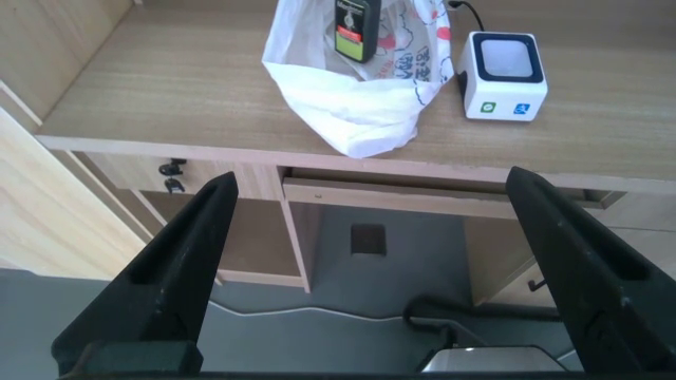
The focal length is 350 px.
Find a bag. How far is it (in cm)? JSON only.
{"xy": [360, 101], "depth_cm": 41.4}
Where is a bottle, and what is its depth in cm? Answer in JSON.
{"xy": [351, 17], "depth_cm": 49.9}
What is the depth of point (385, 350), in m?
0.993
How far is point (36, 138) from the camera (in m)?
0.479
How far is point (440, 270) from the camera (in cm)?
112.1
